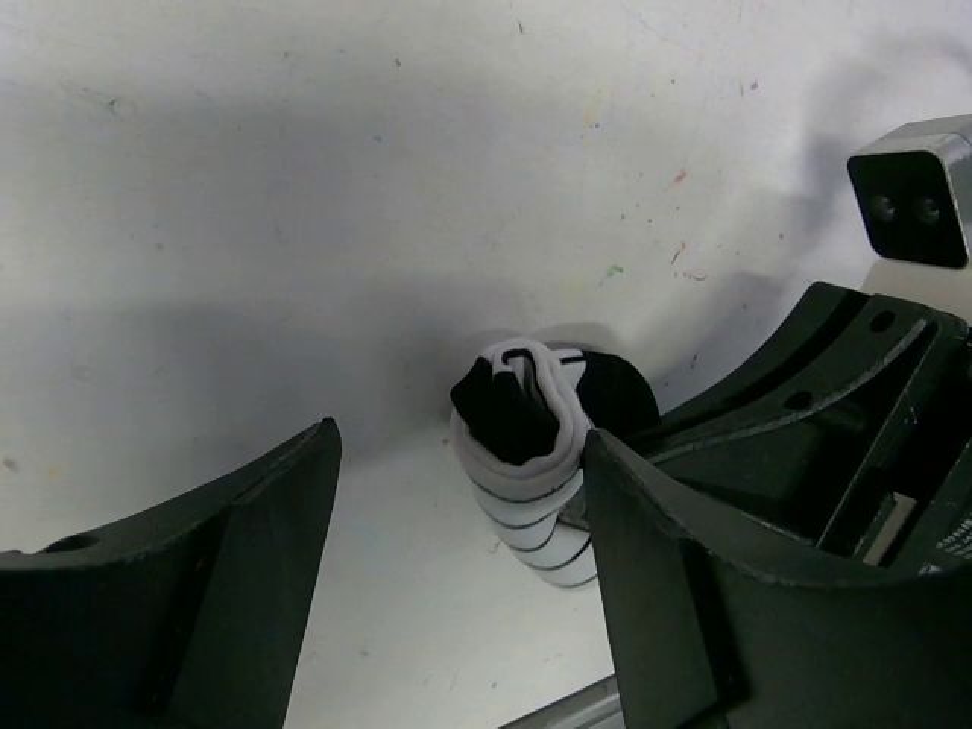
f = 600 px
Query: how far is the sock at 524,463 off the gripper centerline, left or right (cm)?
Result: My estimate is 1.7 cm to the right.
